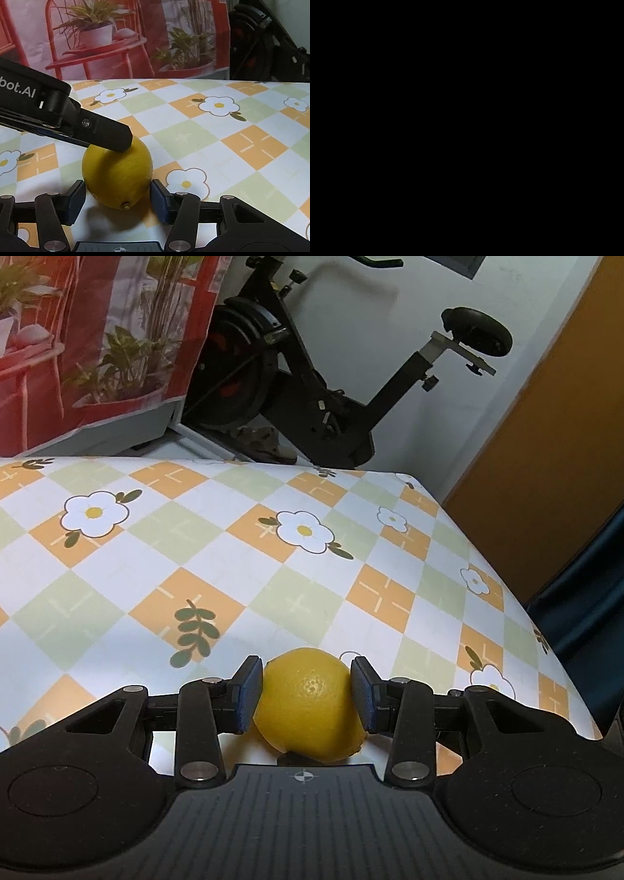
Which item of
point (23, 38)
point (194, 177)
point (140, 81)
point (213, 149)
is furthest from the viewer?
point (23, 38)

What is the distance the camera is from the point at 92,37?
81.3 centimetres

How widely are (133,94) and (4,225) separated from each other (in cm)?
30.5

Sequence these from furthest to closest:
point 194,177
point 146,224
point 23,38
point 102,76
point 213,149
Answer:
point 102,76
point 23,38
point 213,149
point 194,177
point 146,224

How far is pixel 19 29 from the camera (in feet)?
2.150

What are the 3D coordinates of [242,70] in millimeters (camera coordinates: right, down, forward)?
(542, -334, 1182)

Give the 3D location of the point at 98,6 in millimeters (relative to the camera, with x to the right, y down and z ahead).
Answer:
(-214, -499, 757)

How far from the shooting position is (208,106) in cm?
28.1

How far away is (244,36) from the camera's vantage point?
1.049 meters

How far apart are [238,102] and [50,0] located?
0.791 m

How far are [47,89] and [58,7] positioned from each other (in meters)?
0.836

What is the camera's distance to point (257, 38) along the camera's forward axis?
3.152 ft

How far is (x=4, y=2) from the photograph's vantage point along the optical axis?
1.864ft

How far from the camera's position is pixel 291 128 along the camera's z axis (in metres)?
0.218

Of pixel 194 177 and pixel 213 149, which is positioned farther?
pixel 213 149

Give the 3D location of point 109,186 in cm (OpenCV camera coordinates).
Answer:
(-2.7, 3.7, 12.5)

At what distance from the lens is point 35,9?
64.7cm

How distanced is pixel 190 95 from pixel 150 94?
0.210 feet

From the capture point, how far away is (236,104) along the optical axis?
10.95 inches

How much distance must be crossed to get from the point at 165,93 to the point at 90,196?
0.683 feet

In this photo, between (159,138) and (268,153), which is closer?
(268,153)

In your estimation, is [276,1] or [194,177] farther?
[276,1]

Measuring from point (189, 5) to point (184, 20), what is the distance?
89 millimetres
